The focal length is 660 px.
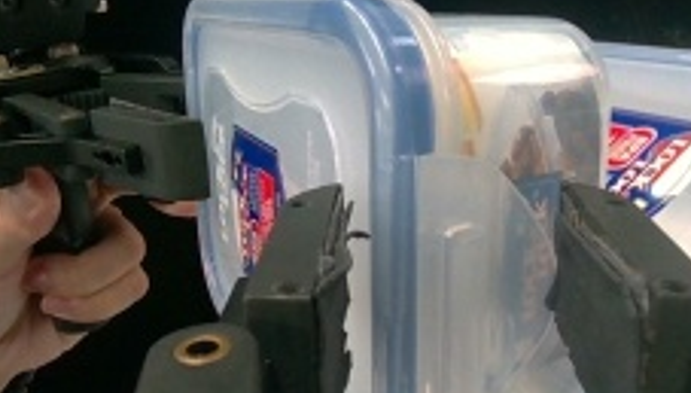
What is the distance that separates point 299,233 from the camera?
8.8 centimetres

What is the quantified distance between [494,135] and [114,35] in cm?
113.6

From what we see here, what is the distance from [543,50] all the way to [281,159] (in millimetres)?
76

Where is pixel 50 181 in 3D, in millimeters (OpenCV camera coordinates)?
(-101, -5, 236)

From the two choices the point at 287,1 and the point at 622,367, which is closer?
the point at 622,367

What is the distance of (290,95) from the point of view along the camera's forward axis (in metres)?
0.151

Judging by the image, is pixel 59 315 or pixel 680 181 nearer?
pixel 680 181

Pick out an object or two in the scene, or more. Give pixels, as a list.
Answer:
- clear lidded food box (406, 202)

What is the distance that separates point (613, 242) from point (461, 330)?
0.034 m

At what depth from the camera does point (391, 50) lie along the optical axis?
95 mm

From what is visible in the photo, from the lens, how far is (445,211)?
0.096m

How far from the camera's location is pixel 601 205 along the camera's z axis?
9.5 centimetres

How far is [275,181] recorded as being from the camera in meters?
0.171

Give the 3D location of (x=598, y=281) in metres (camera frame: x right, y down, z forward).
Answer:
(0.033, 0.011, 0.084)

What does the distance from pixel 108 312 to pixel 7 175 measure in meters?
0.087

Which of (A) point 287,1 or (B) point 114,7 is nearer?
(A) point 287,1

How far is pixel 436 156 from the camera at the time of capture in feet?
0.306

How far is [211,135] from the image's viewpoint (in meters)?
0.207
